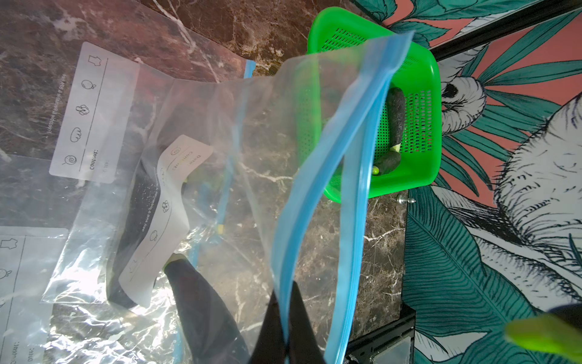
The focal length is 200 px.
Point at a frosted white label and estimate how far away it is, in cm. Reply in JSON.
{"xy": [85, 157], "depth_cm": 22.5}
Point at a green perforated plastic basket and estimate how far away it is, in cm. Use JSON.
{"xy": [338, 31], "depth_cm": 31.2}
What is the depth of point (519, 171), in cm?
46.6
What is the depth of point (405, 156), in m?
0.509
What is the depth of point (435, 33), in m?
0.568
